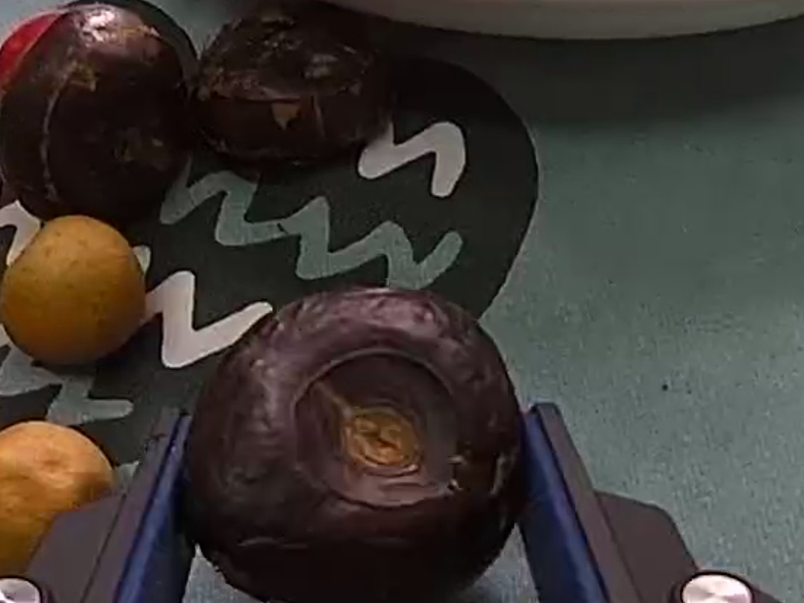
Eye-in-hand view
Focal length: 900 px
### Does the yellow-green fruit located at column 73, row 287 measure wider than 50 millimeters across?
no

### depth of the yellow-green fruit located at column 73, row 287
145 millimeters

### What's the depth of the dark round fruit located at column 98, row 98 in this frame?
157 millimeters

